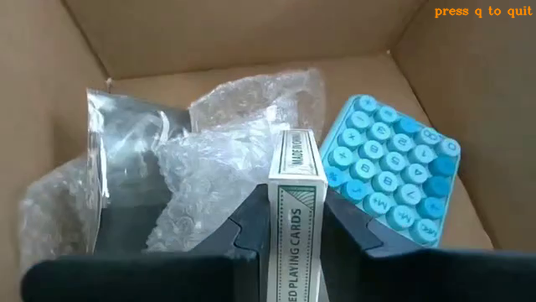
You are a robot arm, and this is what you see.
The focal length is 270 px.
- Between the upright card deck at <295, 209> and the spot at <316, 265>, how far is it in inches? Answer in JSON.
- {"value_in": 0.9}
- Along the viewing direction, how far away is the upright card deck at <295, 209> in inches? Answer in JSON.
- {"value_in": 3.4}
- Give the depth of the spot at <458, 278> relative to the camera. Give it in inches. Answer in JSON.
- {"value_in": 1.5}
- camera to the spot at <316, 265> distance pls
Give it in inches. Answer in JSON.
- {"value_in": 3.6}
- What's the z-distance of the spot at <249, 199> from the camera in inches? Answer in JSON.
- {"value_in": 3.5}
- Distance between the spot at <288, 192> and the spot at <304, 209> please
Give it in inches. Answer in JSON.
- {"value_in": 0.3}
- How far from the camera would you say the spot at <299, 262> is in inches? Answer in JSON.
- {"value_in": 3.6}
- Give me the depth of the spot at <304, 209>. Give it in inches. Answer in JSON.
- {"value_in": 3.4}
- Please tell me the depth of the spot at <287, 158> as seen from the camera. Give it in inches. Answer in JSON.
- {"value_in": 3.9}
